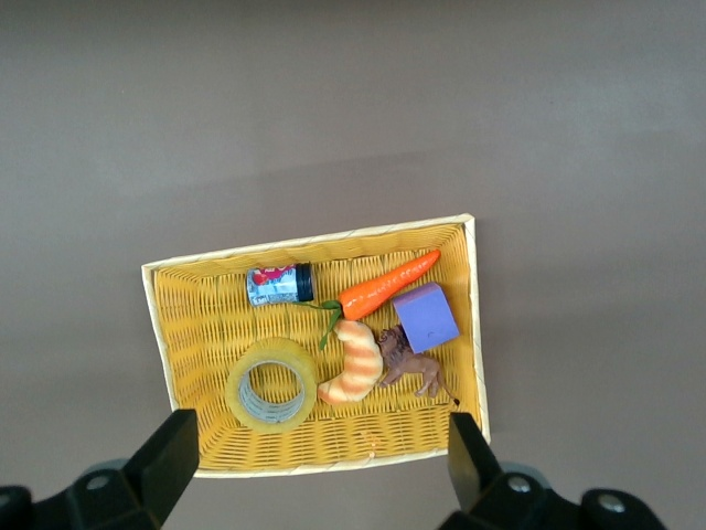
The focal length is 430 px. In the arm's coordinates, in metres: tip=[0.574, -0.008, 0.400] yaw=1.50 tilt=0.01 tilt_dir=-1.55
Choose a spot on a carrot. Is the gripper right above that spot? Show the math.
Carrot: at (387, 286)
Going straight down, the gripper lands at: (347, 277)
Offset right in the picture ≈ 0.050 m
Offset up in the picture ≈ -0.008 m
Picture right, in the arm's axes = (cos(yaw), sin(yaw)) = (cos(1.50), sin(1.50)) = (0.071, 0.997)
Picture up, in the arm's axes = (-sin(yaw), cos(yaw)) = (-0.997, 0.071)
Move = offset right · picture right + offset up · picture up = 0.050 · (0.071, 0.997) + (-0.008) · (-0.997, 0.071) = (0.012, 0.049) m
New position = tip + move = (0.574, -0.008) + (0.012, 0.049) = (0.586, 0.041) m
Length of the move = √(0.012² + 0.049²) = 0.050 m
Lined up (within 0.02 m)? 0.050 ≥ 0.02, so no
